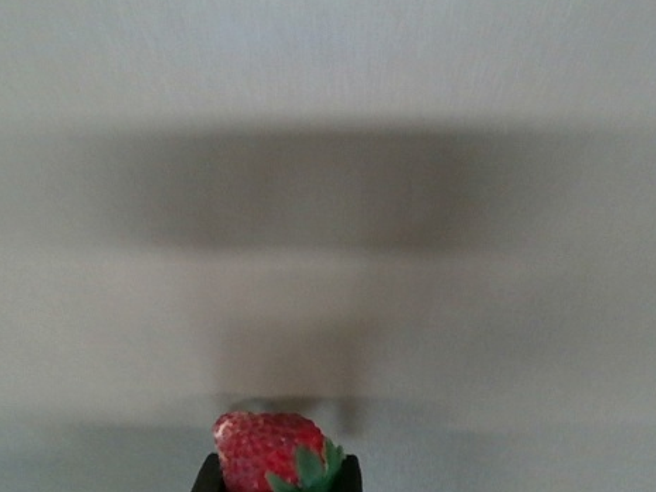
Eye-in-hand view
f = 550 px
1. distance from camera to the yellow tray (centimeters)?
I can't spot any yellow tray.
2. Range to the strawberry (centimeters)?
I'd estimate 13 centimeters.
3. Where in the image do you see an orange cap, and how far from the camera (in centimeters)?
I'd need a view that shows the orange cap, and this one doesn't.
